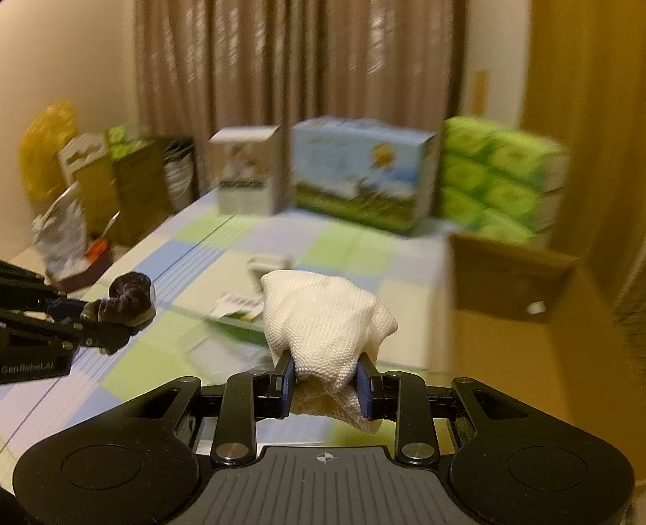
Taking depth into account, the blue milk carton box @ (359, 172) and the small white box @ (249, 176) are 230 millimetres apart.
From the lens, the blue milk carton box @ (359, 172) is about 604 millimetres away.
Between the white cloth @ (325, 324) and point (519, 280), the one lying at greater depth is point (519, 280).
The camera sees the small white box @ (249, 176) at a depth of 646 millimetres.
